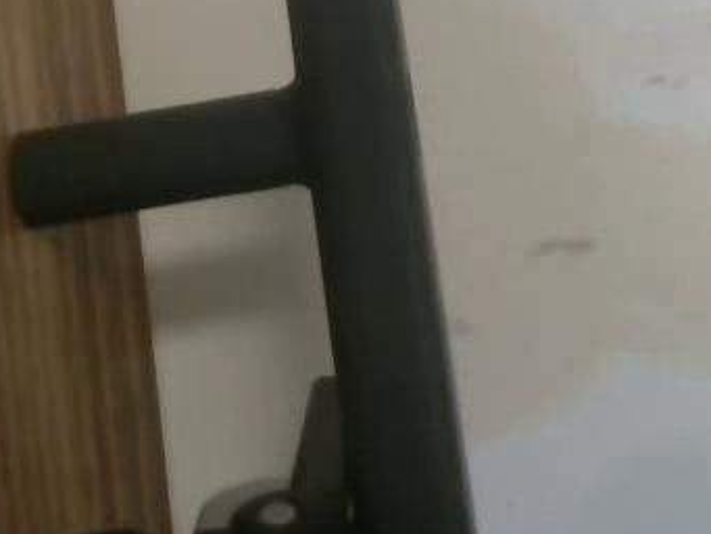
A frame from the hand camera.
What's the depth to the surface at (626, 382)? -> That's 0.225 m.
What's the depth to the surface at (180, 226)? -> That's 0.239 m.
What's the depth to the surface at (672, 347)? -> That's 0.225 m.
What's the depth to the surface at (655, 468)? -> That's 0.224 m.
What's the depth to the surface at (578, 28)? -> That's 0.231 m.
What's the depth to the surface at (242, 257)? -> That's 0.237 m.
